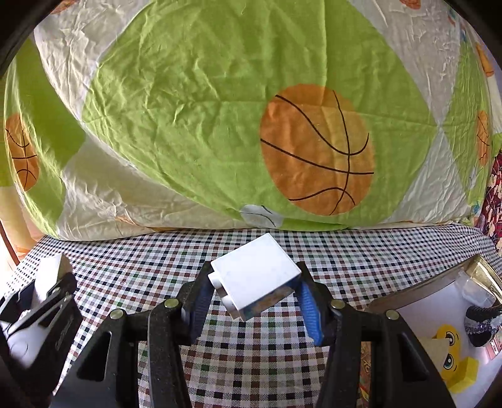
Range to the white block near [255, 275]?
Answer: approx. 9.3 cm
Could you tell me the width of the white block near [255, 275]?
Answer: approx. 4.2 cm
